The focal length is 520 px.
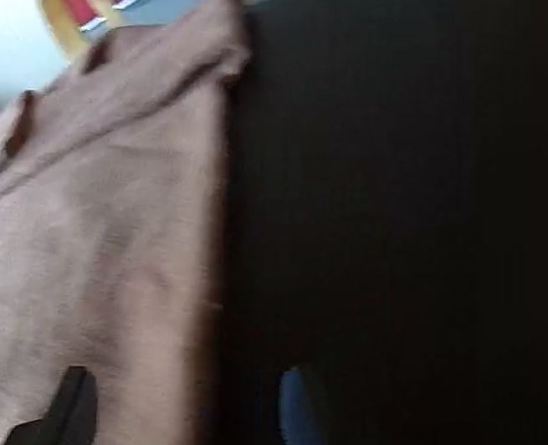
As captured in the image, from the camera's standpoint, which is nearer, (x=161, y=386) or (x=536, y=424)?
(x=536, y=424)

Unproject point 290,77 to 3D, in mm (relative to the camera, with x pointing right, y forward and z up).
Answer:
(11, 287, 82)

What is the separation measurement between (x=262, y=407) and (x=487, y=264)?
3.10 inches

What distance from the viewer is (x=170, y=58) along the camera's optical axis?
0.35 metres

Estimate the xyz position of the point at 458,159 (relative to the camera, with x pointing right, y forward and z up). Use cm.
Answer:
(6.8, 18.1, 2.3)

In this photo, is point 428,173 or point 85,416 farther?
point 428,173

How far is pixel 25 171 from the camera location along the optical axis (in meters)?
0.34

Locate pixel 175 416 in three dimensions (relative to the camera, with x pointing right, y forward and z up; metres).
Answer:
(-0.029, 0.148, -0.059)

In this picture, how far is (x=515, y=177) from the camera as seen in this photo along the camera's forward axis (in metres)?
0.16

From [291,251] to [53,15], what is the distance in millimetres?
523

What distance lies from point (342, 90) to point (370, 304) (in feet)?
0.43

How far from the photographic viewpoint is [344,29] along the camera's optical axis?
0.30m

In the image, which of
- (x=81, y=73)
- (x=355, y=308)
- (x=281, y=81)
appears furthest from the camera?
(x=81, y=73)

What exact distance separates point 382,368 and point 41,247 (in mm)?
205

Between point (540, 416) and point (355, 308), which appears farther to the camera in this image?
point (355, 308)

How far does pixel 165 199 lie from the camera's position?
0.24 m

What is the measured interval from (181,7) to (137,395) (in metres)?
2.20

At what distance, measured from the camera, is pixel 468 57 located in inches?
8.82

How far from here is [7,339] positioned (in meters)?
0.22

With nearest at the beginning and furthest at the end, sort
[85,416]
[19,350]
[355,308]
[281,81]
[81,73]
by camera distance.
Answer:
[85,416]
[355,308]
[19,350]
[281,81]
[81,73]

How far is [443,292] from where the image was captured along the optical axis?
0.478 feet

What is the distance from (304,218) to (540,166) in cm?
9.0

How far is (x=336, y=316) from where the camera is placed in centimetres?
15.7
